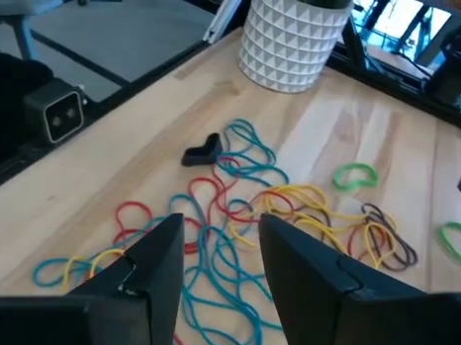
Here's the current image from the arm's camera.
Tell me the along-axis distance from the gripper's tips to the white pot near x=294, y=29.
34.7 centimeters along the approach axis.
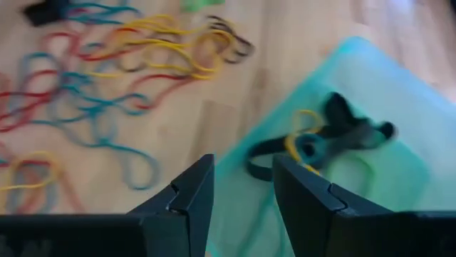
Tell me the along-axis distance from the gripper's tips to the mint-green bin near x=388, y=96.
20.4 centimeters along the approach axis.
